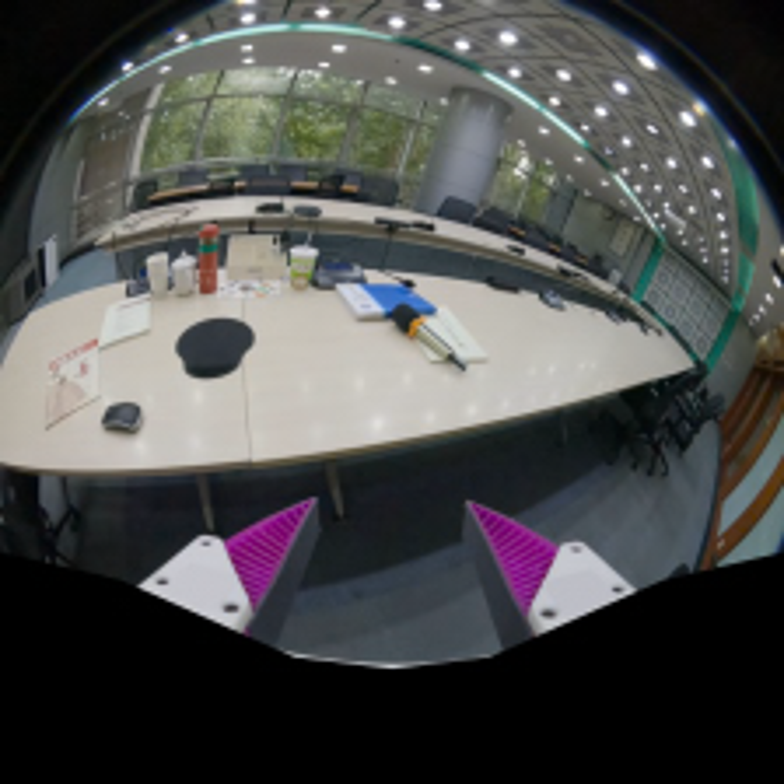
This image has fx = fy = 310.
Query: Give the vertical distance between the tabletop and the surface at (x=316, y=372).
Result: Its height is 0.0 centimetres.
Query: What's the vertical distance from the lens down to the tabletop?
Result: It's 45.6 centimetres up.
